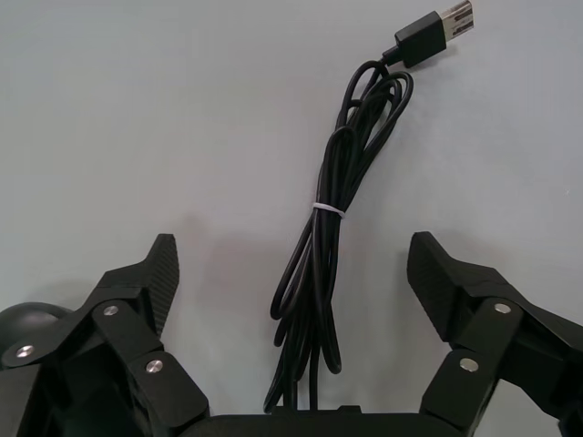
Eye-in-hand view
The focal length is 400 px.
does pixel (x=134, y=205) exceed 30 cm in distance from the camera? No.
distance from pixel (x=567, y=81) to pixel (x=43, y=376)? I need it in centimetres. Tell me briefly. roughly 20.9 cm
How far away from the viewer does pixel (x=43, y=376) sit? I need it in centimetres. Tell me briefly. Approximately 8.7 cm.
